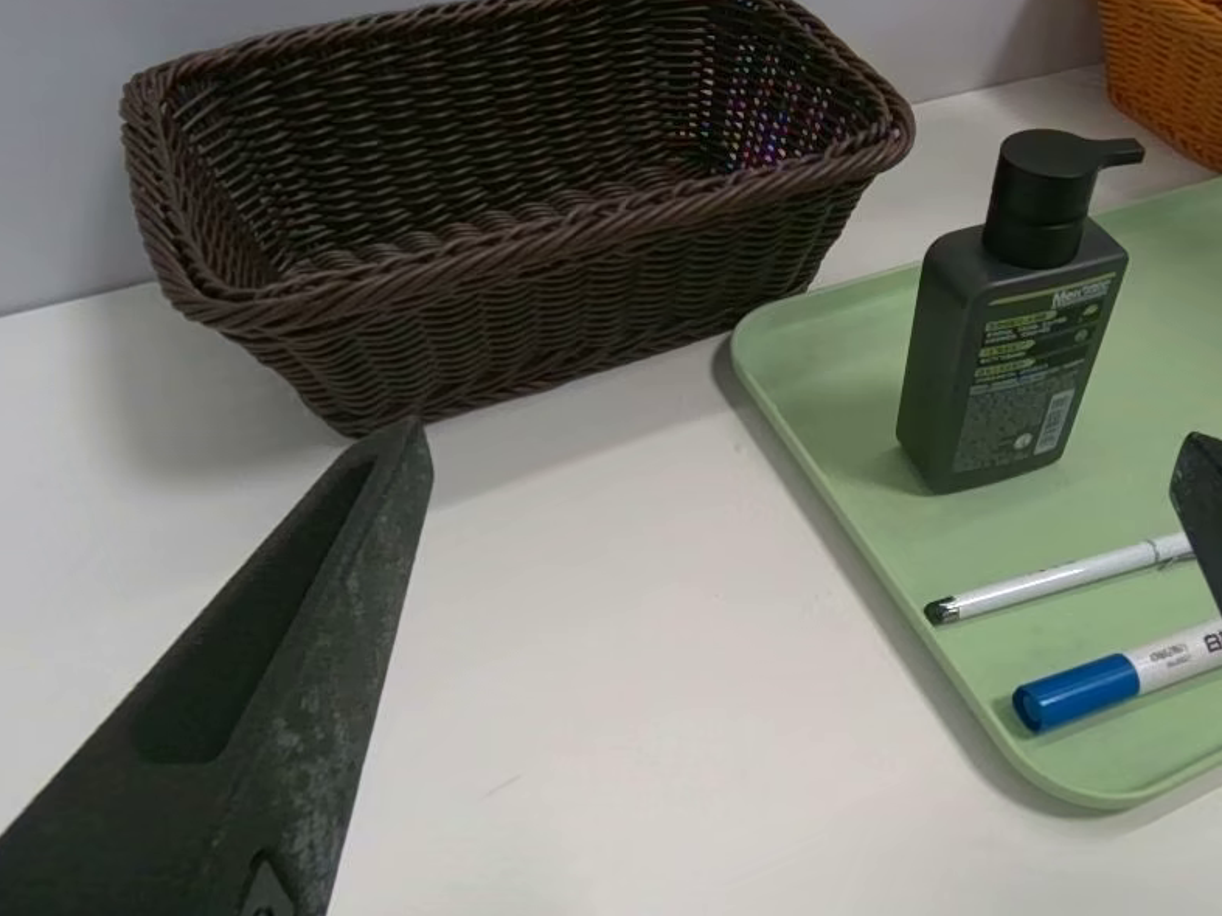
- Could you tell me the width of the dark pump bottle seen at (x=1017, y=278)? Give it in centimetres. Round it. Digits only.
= 7
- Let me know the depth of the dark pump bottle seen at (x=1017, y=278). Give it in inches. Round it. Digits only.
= 13
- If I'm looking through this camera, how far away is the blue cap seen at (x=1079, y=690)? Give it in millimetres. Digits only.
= 319
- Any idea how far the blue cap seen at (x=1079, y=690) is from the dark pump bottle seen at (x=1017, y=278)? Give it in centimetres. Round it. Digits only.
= 13
